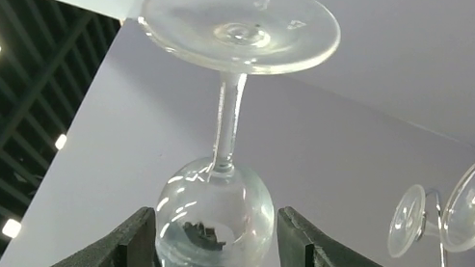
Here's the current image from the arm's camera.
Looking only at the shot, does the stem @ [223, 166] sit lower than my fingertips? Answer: no
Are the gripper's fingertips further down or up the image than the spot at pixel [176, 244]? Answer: up
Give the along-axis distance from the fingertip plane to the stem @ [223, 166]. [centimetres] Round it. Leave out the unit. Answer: 3
